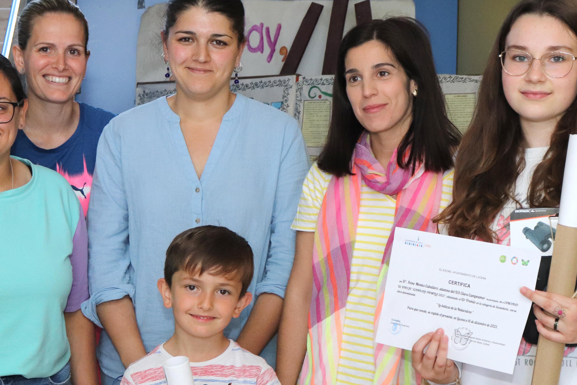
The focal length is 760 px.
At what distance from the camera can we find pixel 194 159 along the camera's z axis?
201 centimetres

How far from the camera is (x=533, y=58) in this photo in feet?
5.04

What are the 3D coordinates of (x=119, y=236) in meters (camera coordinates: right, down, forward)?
(-0.44, 0.11, 1.97)

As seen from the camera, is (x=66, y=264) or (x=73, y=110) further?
(x=73, y=110)

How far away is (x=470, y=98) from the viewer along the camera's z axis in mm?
3668

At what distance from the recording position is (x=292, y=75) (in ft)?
12.9

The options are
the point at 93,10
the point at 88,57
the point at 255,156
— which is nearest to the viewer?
the point at 255,156

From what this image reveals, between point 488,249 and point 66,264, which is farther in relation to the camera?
point 66,264

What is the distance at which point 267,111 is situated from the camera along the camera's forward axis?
2068 millimetres

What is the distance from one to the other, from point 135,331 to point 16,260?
15.2 inches

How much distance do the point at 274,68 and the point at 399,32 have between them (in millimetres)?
2769

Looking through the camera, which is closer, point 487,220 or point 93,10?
point 487,220

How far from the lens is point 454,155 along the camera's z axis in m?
1.82

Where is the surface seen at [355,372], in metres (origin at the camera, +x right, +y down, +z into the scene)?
(0.16, 0.42, 1.74)

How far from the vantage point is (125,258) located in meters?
1.98

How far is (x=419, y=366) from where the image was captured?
151 cm

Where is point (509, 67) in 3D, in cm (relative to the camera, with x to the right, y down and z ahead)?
(45, -25, 156)

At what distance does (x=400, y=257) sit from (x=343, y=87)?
57 cm

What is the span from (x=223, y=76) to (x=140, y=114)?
0.83 ft

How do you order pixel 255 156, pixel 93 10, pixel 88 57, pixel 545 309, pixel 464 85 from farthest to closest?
pixel 93 10
pixel 464 85
pixel 88 57
pixel 255 156
pixel 545 309

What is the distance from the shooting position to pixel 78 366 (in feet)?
6.42

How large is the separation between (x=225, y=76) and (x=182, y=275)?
1.89 ft

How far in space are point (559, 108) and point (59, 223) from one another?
1136mm
